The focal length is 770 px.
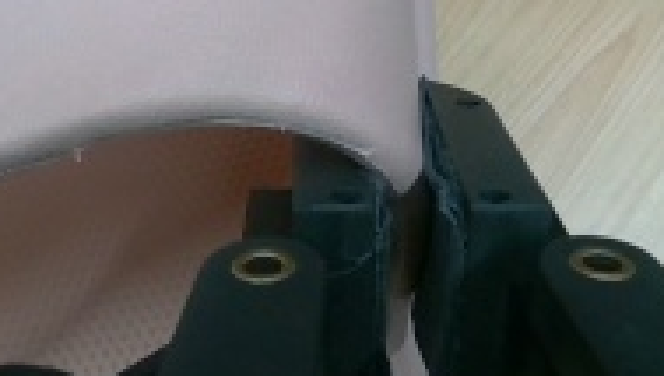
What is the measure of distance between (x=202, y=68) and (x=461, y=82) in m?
0.203

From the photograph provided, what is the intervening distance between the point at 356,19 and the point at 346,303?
0.040 meters

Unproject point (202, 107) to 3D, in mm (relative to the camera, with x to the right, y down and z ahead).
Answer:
(-15, -10, 91)

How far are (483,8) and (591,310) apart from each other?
0.235 metres

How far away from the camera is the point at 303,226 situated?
87mm

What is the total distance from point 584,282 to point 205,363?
0.037 metres

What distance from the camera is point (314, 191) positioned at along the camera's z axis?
89 mm

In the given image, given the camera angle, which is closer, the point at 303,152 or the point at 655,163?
the point at 303,152

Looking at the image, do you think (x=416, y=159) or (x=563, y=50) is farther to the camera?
(x=563, y=50)

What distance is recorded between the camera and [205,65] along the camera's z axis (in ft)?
0.302

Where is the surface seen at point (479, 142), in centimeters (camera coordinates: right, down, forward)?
(1.9, -0.6, 9.9)

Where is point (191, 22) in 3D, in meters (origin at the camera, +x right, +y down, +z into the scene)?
(-0.017, -0.021, 0.094)

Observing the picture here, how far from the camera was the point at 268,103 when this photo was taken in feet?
0.301

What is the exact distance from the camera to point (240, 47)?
94 mm

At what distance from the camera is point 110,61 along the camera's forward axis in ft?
0.302

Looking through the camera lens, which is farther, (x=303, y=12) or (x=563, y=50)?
(x=563, y=50)

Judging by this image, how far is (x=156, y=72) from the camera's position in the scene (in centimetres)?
9.1

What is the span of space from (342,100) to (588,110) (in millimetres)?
212

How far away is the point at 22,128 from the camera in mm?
89

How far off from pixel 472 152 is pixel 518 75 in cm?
19.9

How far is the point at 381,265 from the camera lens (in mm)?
88
